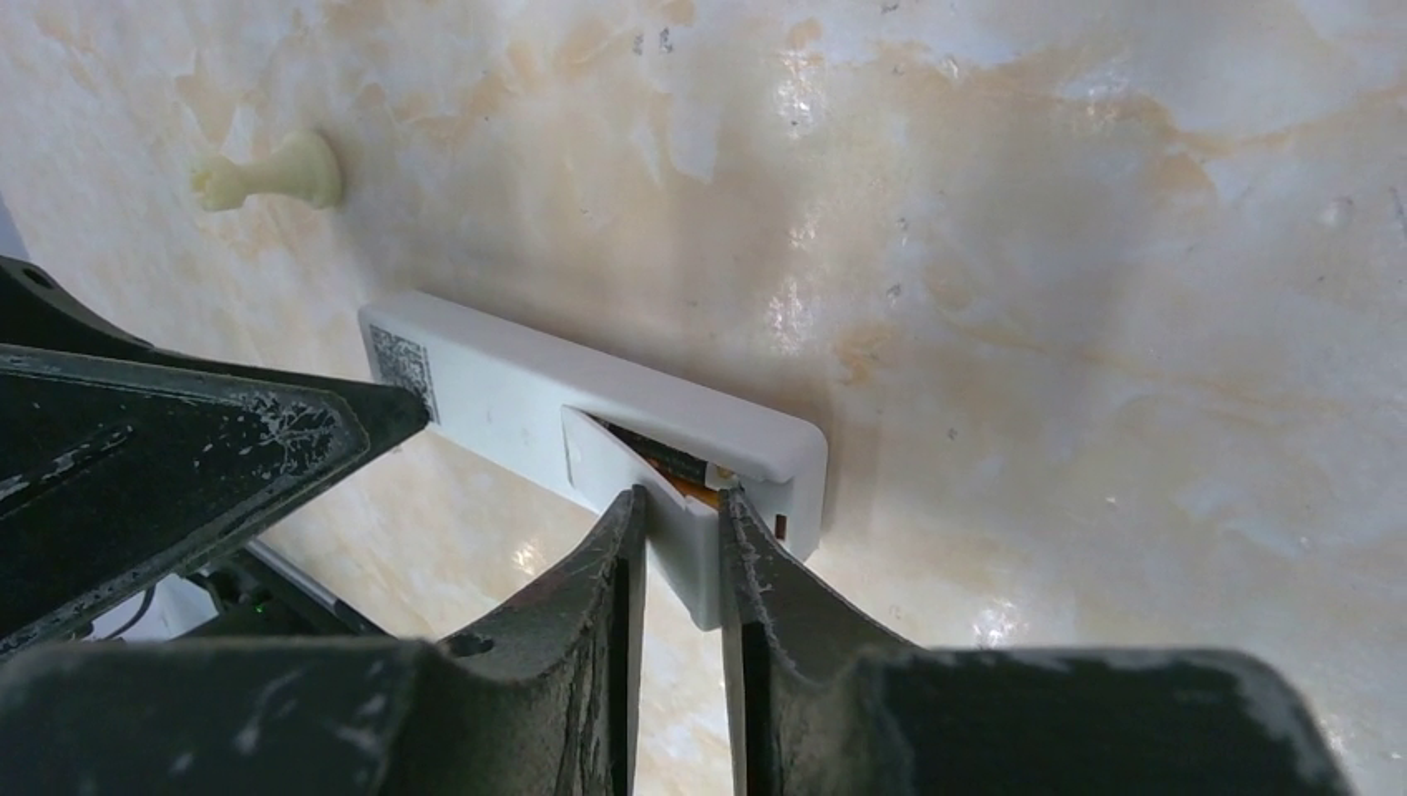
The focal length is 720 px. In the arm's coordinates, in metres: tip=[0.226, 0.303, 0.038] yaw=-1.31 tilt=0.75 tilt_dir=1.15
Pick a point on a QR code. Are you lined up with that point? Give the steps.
QR code: at (402, 357)
Spot straight below the gripper: (684, 501)
Offset right in the image ≈ -0.105 m
Offset up in the image ≈ 0.006 m
Image right, in the arm's axes = (cos(yaw), sin(yaw)) = (cos(-1.31), sin(-1.31)) = (0.258, -0.966)
Image up, in the arm's axes = (-sin(yaw), cos(yaw)) = (0.966, 0.258)
Move = offset right · image right + offset up · image up = -0.105 · (0.258, -0.966) + 0.006 · (0.966, 0.258) = (-0.021, 0.103) m
Target = tip + move = (0.226, 0.303) + (-0.021, 0.103) = (0.205, 0.406) m
Length of the move = √((-0.021)² + 0.103²) = 0.105 m
Lined up (within 0.02 m)? 0.105 ≥ 0.02, so no
